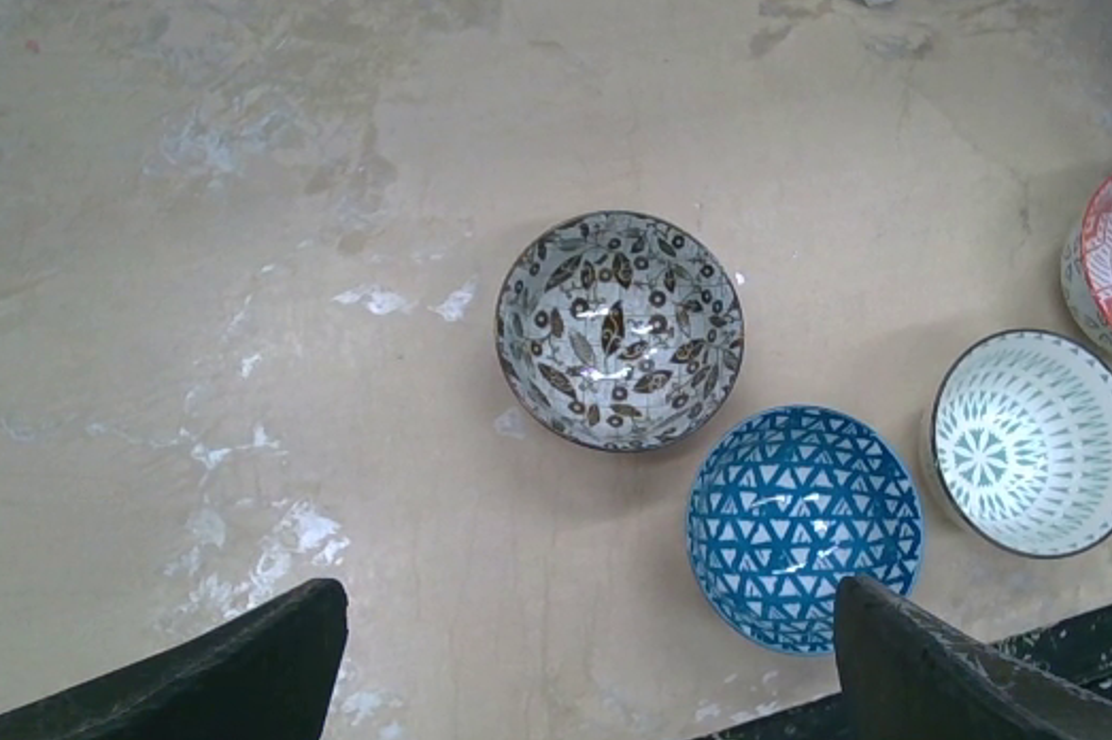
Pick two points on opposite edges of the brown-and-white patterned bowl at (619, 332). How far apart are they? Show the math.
Physical span: about 11.7 cm
Edges: (496, 330), (743, 330)
Span in pixels = 743 - 496 = 247 px
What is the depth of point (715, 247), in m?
0.47
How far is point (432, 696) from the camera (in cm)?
40.4
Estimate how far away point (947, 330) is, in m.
0.48
